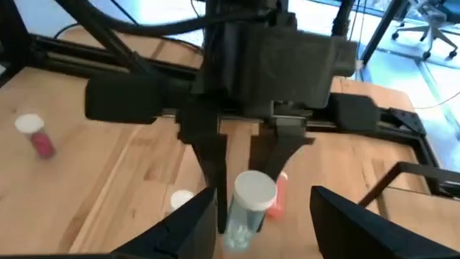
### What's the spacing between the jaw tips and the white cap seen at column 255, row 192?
Distance is 0.039 meters.

